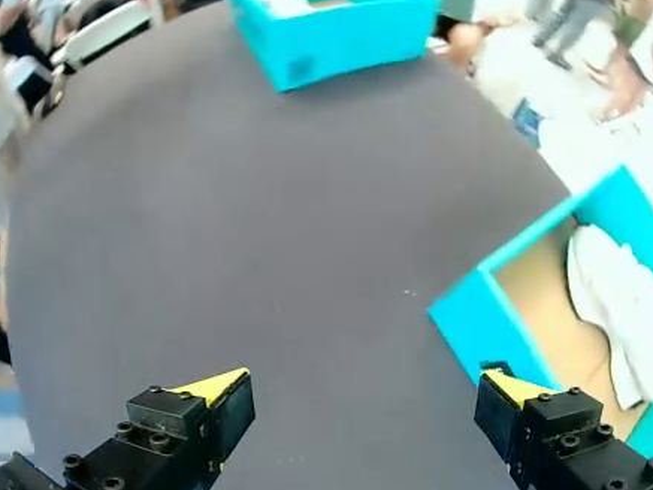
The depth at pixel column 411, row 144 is 43.2 cm.
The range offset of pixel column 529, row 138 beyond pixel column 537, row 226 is 109.1 cm.
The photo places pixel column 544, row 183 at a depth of 40.8 cm.
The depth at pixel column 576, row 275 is 30.2 cm.
